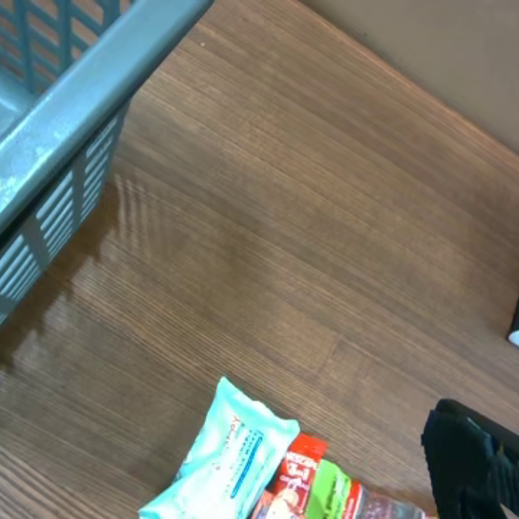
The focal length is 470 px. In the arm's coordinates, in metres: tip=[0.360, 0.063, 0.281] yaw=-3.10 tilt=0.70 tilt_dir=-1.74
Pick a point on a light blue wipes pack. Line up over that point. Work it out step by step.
Light blue wipes pack: pixel (244, 438)
Spot straight below the gripper: (128, 383)
Error right in the picture ≈ 0.091 m
Error up in the picture ≈ -0.041 m
Picture right, in the arm's axes = (cos(yaw), sin(yaw)) = (cos(-3.10), sin(-3.10)) = (-0.999, -0.042)
Picture up, in the arm's axes = (-sin(yaw), cos(yaw)) = (0.042, -0.999)
Move = error right × picture right + error up × picture up = 0.091 × (-0.999, -0.042) + (-0.041) × (0.042, -0.999) = (-0.093, 0.037) m
New position = tip + move = (0.360, 0.063) + (-0.093, 0.037) = (0.267, 0.100) m
Length of the move = √((-0.093)² + 0.037²) = 0.100 m
Lined up before moving (within 0.02 m)? 0.100 ≥ 0.02, so no
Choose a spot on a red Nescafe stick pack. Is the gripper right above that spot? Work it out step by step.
Red Nescafe stick pack: pixel (299, 467)
Spot straight below the gripper: (128, 383)
Error right in the picture ≈ 0.140 m
Error up in the picture ≈ -0.066 m
Picture right, in the arm's axes = (cos(yaw), sin(yaw)) = (cos(-3.10), sin(-3.10)) = (-0.999, -0.042)
Picture up, in the arm's axes = (-sin(yaw), cos(yaw)) = (0.042, -0.999)
Move = error right × picture right + error up × picture up = 0.140 × (-0.999, -0.042) + (-0.066) × (0.042, -0.999) = (-0.143, 0.060) m
New position = tip + move = (0.360, 0.063) + (-0.143, 0.060) = (0.217, 0.123) m
Length of the move = √((-0.143)² + 0.060²) = 0.155 m
Lined up (within 0.02 m)? 0.155 ≥ 0.02, so no
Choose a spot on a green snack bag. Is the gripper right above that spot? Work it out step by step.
Green snack bag: pixel (330, 488)
Spot straight below the gripper: (128, 383)
Error right in the picture ≈ 0.167 m
Error up in the picture ≈ -0.081 m
Picture right, in the arm's axes = (cos(yaw), sin(yaw)) = (cos(-3.10), sin(-3.10)) = (-0.999, -0.042)
Picture up, in the arm's axes = (-sin(yaw), cos(yaw)) = (0.042, -0.999)
Move = error right × picture right + error up × picture up = 0.167 × (-0.999, -0.042) + (-0.081) × (0.042, -0.999) = (-0.170, 0.074) m
New position = tip + move = (0.360, 0.063) + (-0.170, 0.074) = (0.190, 0.137) m
Length of the move = √((-0.170)² + 0.074²) = 0.185 m
Lined up (within 0.02 m)? 0.185 ≥ 0.02, so no
